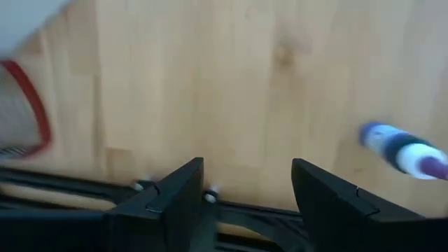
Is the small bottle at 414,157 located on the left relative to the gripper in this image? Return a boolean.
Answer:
False
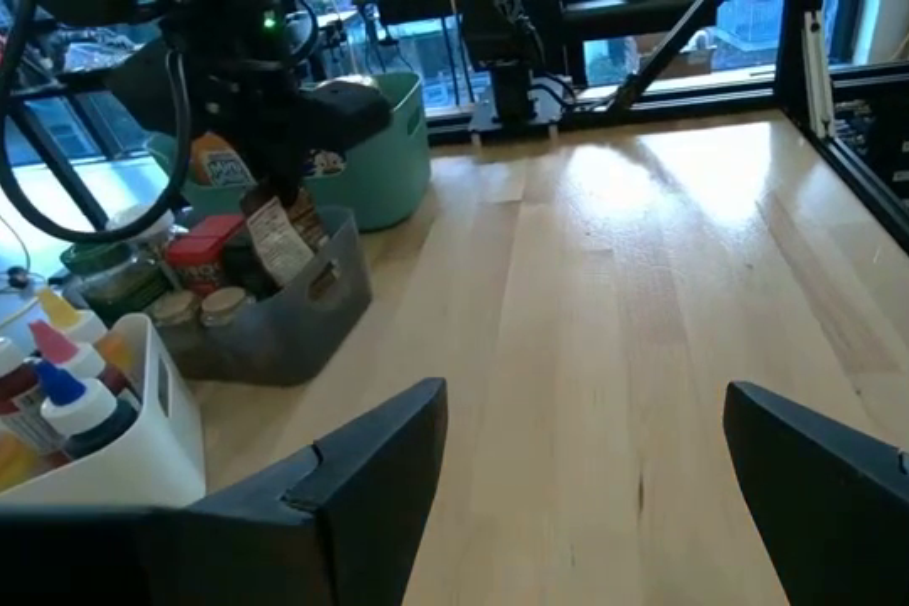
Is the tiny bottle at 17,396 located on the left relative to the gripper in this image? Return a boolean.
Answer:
True
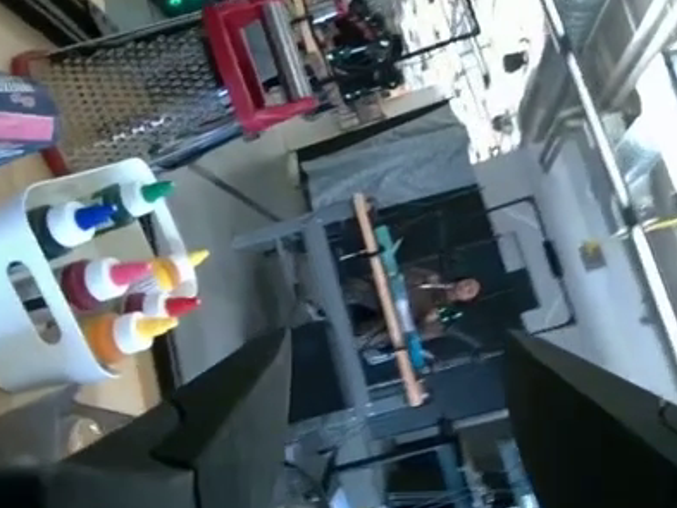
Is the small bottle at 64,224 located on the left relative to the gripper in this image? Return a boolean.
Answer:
True
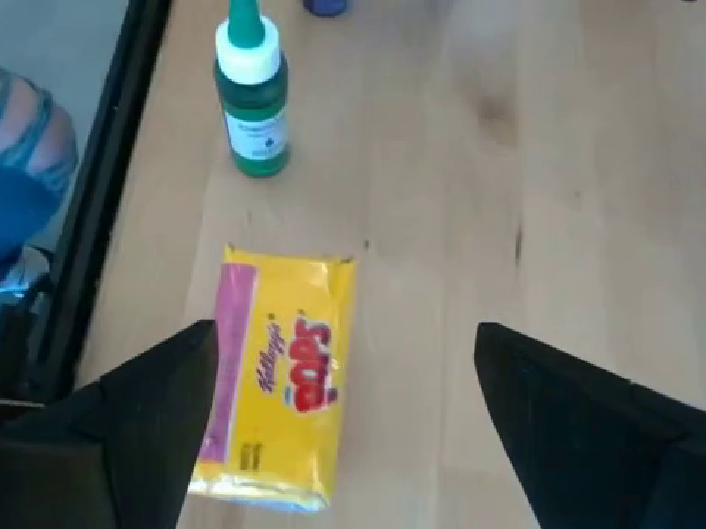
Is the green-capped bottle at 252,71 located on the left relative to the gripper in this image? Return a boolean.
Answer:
True
